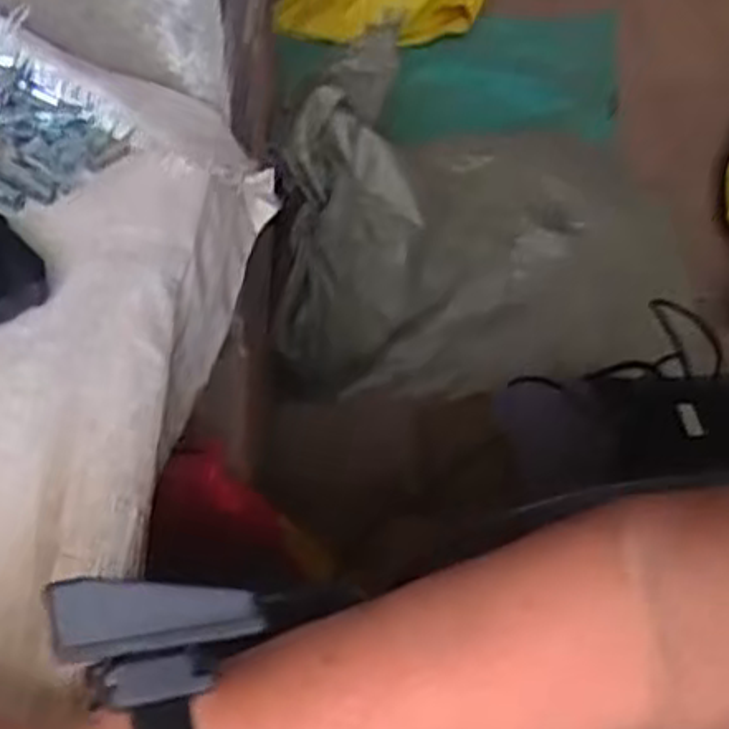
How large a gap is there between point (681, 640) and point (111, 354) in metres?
0.30

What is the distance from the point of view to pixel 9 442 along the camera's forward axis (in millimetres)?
487

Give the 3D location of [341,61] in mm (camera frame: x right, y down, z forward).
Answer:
(-32, -337, 1275)

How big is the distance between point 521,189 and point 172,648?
1.12 metres

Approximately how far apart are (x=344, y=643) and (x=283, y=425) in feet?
3.07

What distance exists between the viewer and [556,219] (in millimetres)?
1356

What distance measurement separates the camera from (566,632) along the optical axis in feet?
1.16

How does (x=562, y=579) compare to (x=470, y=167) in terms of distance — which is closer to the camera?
(x=562, y=579)

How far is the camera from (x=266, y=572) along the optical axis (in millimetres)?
805

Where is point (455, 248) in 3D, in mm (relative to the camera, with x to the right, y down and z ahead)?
(102, -129, 1291)

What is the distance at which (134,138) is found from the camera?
2.015 ft

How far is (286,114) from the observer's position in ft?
3.91

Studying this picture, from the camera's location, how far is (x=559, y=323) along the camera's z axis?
52.84 inches

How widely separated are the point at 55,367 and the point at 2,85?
0.21 metres

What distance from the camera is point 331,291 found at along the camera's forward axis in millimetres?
1215

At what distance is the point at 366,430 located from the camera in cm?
132.8

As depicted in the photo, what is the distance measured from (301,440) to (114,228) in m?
0.76

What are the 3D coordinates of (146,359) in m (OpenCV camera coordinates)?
(-0.108, -0.002, 0.517)

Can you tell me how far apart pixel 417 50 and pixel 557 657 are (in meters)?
1.49
